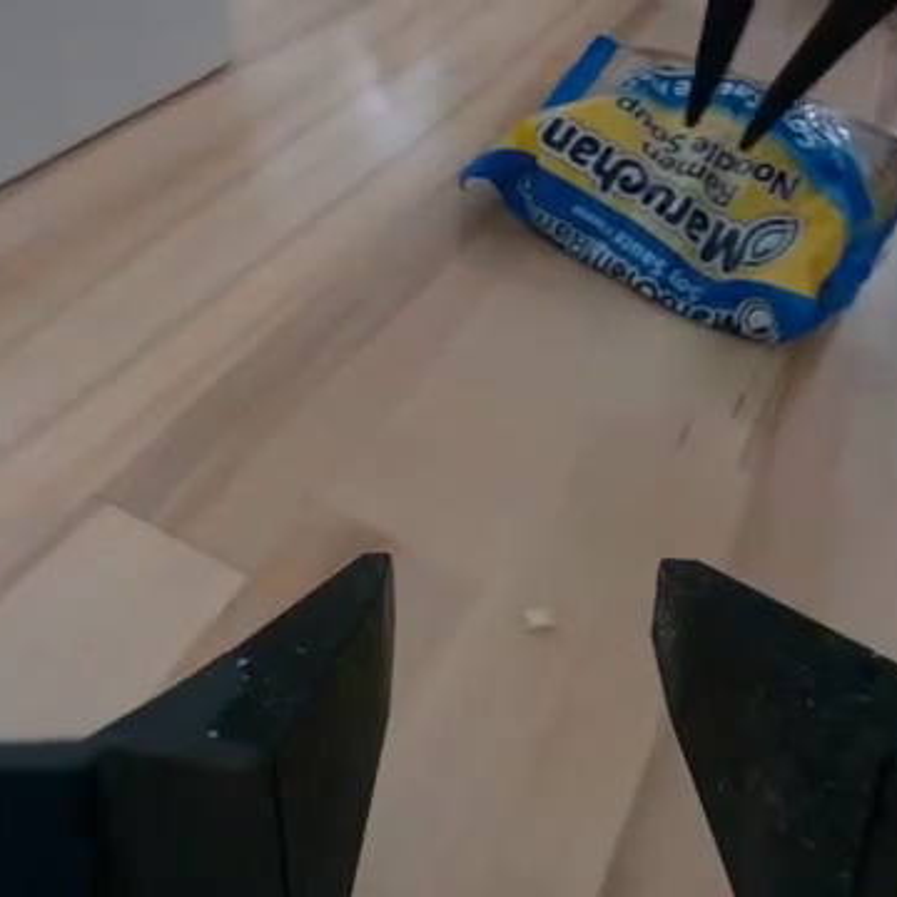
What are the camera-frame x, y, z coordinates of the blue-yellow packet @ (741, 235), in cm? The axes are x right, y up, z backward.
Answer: 8.4, 6.7, -24.3
